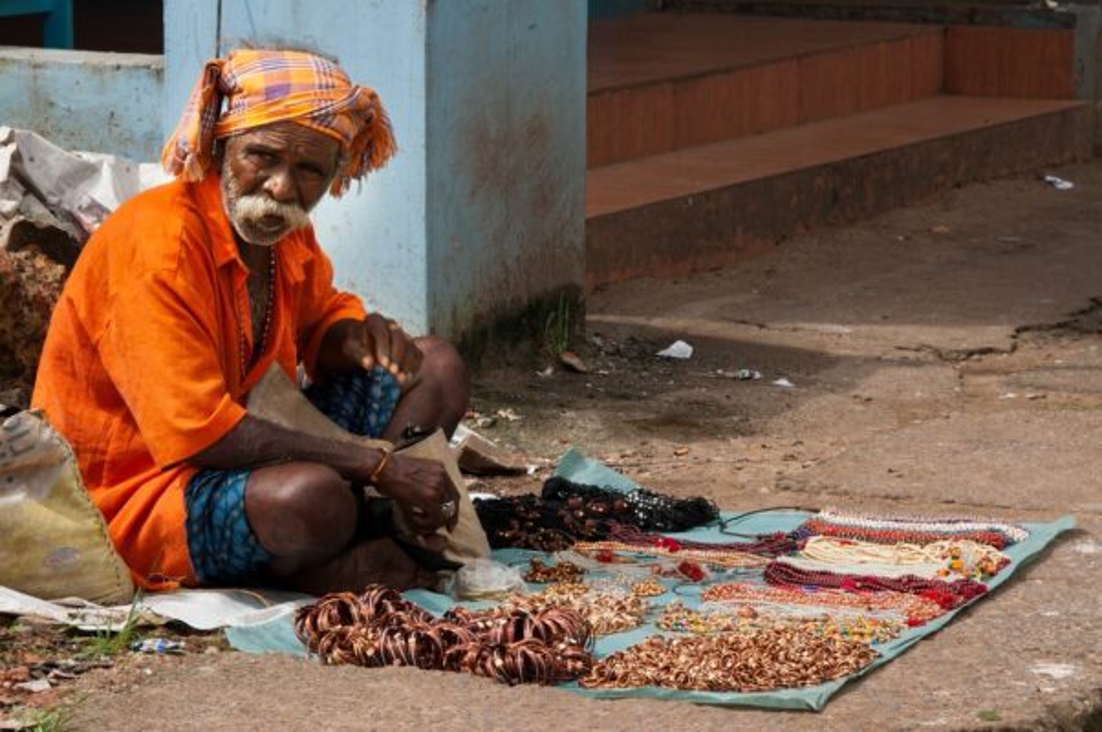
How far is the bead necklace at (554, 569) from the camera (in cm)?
741.8
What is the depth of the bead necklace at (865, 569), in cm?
737.3
